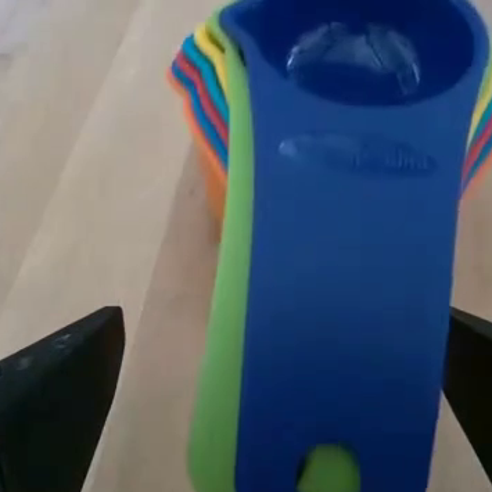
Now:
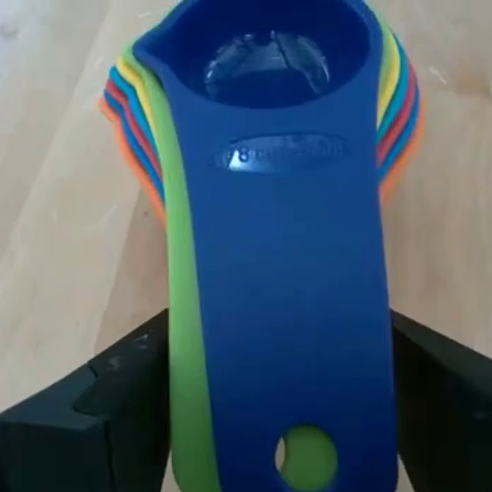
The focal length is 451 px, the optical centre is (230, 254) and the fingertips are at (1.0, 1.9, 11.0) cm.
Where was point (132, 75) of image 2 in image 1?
[212, 48]
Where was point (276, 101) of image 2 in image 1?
[361, 99]
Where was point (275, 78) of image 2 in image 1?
[360, 73]
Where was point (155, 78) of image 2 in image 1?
[239, 54]
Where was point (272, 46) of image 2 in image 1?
[362, 38]
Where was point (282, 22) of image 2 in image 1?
[379, 16]
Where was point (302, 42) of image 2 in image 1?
[392, 37]
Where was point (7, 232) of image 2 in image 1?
[43, 200]
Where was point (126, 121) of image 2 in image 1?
[197, 95]
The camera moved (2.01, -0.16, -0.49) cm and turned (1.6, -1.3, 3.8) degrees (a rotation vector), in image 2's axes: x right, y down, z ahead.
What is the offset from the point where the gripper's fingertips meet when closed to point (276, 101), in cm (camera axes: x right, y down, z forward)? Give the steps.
Match in image 1: (361, 99)
Lens distortion: small
With the camera's turn undone = (361, 99) rotated by (-1.6, 1.3, -3.8) degrees = (361, 103)
Disparity in x = 361 − 276 = 85 px
Pixels from centre = 361 − 230 = 131 px
Depth = (focal length × move right − pixels from centre × move ahead) ÷ disparity = (451 × 2.01 − 131 × (-0.49)) ÷ 85 = (906.51 − (-64.19)) ÷ 85 = 970.7 ÷ 85 = 11.4 cm
Right of the camera = (x − centre x) × depth ÷ focal length = (276 − 230) × 11.4 ÷ 451 = 1.2 cm
Down from the camera = (y − centre y) × depth ÷ focal length = (101 − 254) × 11.4 ÷ 451 = -3.9 cm
Offset = (right, down, depth) − fingertips = (1.2, -3.9, 11.4) − (1.0, 1.9, 11.0) = (0.2, -5.8, 0.4) cm
Between the fingers? no
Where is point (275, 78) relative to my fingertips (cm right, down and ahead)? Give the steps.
Match in image 1: (360, 73)
Lens distortion: small
With the camera's turn undone = (360, 73) rotated by (-1.6, 1.3, -3.8) degrees = (358, 78)
Disparity in x = 358 − 275 = 83 px
Pixels from centre = 358 − 230 = 128 px
Depth = (focal length × move right − pixels from centre × move ahead) ÷ disparity = (451 × 2.01 − 128 × (-0.49)) ÷ 83 = (906.51 − (-62.72)) ÷ 83 = 969.23 ÷ 83 = 11.7 cm
Right of the camera = (x − centre x) × depth ÷ focal length = (275 − 230) × 11.7 ÷ 451 = 1.2 cm
Down from the camera = (y − centre y) × depth ÷ focal length = (78 − 254) × 11.7 ÷ 451 = -4.6 cm
Offset = (right, down, depth) − fingertips = (1.2, -4.6, 11.7) − (1.0, 1.9, 11.0) = (0.2, -6.5, 0.7) cm
Between the fingers? no
